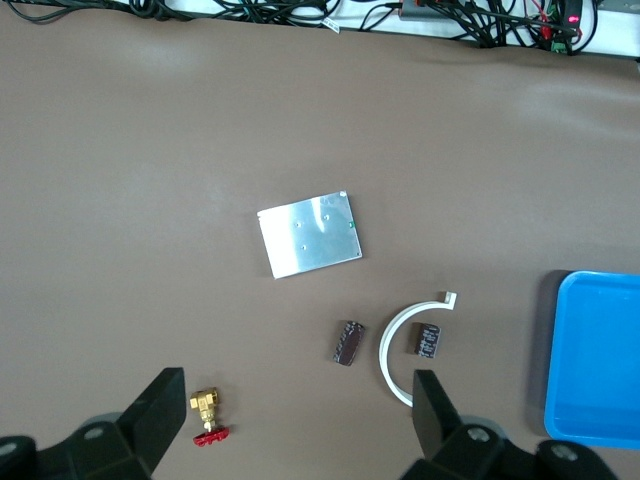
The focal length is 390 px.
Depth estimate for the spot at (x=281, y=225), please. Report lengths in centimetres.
55.0 centimetres

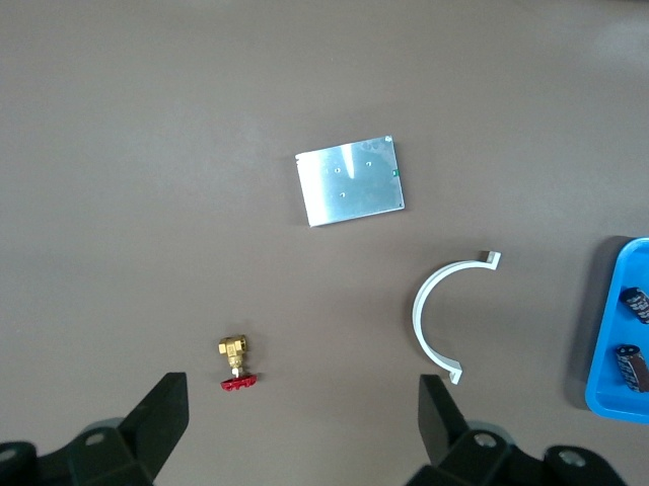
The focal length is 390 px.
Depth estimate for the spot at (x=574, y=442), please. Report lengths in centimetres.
59.6 centimetres

